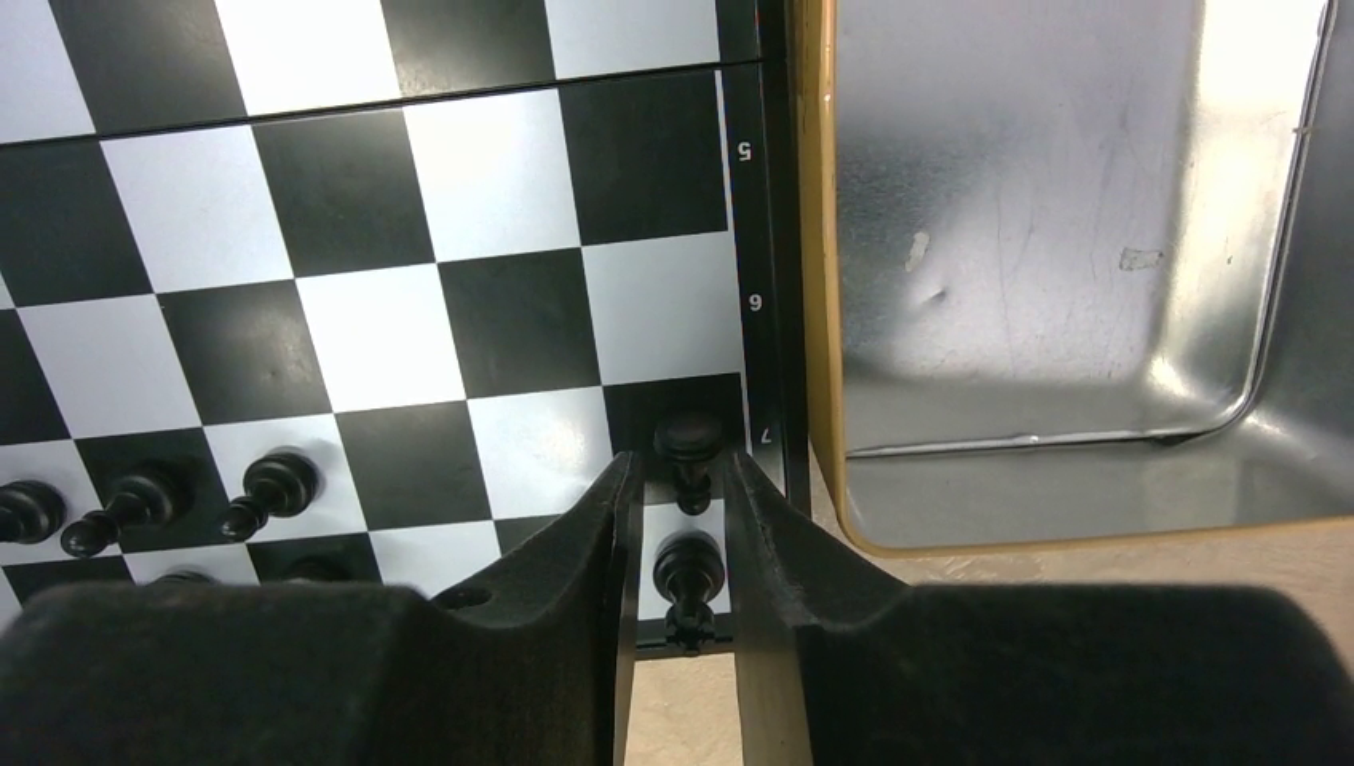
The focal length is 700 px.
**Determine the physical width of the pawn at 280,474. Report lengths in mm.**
approx. 13 mm

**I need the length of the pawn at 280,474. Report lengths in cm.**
approx. 2.2 cm

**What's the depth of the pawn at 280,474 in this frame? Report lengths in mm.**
approx. 160 mm

